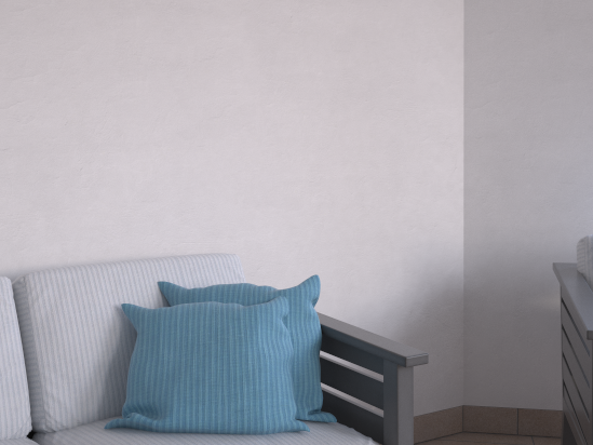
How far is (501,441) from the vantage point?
11.4 feet

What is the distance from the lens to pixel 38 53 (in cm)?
249

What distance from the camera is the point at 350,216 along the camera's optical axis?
318cm

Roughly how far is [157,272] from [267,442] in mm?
583

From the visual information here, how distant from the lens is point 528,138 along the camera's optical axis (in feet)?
11.3

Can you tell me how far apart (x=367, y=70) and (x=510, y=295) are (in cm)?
97

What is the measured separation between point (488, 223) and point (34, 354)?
180cm

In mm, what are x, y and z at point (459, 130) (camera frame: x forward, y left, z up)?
(3447, -577, 329)

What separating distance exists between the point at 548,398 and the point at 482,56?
1.23 meters

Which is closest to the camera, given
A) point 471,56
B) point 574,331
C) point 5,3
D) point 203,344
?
point 203,344

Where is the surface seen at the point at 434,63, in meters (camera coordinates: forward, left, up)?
(3.35, -0.48, 0.55)

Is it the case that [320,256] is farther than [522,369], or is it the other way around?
[522,369]

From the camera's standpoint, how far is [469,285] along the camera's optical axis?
11.5ft

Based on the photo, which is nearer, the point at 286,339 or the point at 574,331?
the point at 286,339

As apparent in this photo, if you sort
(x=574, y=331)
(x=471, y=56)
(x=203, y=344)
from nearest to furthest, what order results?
(x=203, y=344) → (x=574, y=331) → (x=471, y=56)

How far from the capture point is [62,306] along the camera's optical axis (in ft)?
7.72

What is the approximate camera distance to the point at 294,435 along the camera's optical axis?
2.23 meters

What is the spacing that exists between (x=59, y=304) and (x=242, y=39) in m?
1.01

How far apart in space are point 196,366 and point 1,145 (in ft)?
2.59

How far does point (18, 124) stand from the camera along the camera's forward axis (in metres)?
2.48

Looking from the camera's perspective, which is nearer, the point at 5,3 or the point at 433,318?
the point at 5,3

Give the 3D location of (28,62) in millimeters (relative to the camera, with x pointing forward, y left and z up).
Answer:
(2480, 711, 425)

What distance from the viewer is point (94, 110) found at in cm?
261
